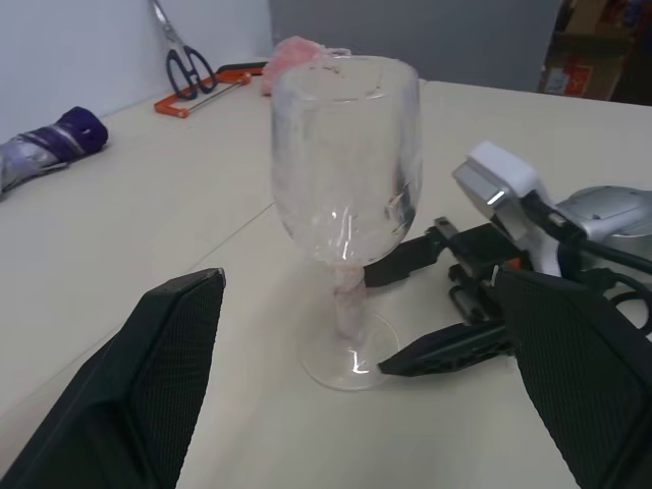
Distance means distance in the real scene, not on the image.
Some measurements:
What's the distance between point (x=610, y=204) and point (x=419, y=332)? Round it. Around 5 inches, point to point.
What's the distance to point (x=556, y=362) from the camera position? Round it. That's 3 inches.
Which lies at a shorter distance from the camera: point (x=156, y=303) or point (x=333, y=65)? Point (x=156, y=303) is closer.
